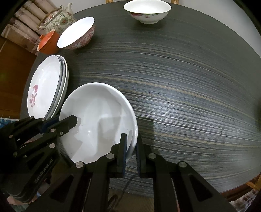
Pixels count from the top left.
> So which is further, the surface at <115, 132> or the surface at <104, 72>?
the surface at <104, 72>
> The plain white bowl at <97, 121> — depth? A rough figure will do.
about 14 centimeters
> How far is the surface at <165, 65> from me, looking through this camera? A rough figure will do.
about 16 centimeters
